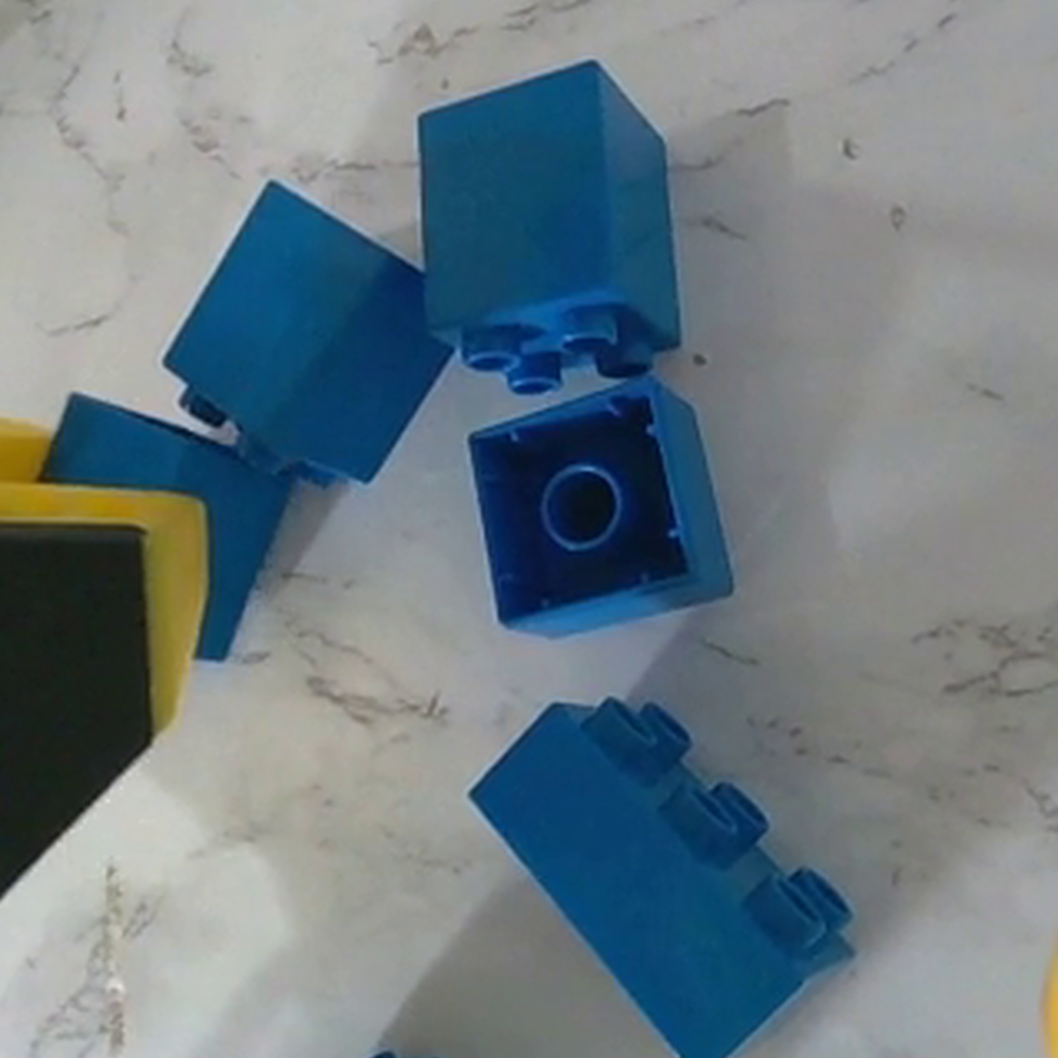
**I'm wondering whether the blue lego at pixel (545,170) is less wide than 7 centimeters.
(A) No
(B) Yes**
B

**Need depth of the blue lego at pixel (545,170) from the camera.
(A) 43.2 centimeters
(B) 20.0 centimeters
(C) 9.3 centimeters**
B

